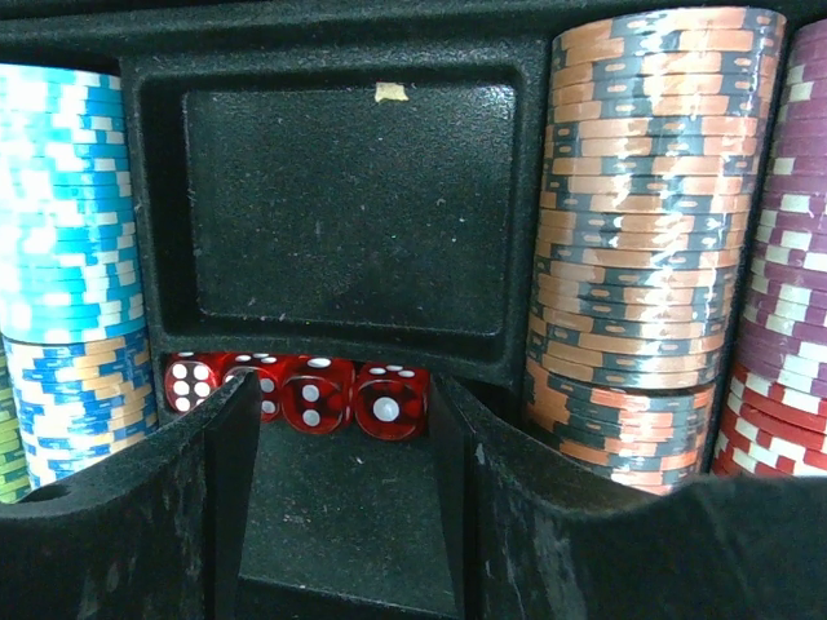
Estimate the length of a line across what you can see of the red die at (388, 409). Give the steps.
Physical size ≈ 2.0 cm
Edge pixels: (386, 439), (392, 366)
Size in the image = √((392 - 386)² + (439 - 366)²) = 73 px
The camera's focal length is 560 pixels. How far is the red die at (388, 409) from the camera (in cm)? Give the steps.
Depth = focal length × physical size / size in the image = 560 × 2.0 / 73 = 15.3 cm
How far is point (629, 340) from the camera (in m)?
0.11
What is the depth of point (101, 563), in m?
0.06
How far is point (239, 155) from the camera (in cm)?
15.8
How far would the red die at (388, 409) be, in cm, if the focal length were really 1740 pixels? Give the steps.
Depth = focal length × physical size / size in the image = 1740 × 2.0 / 73 = 47.7 cm
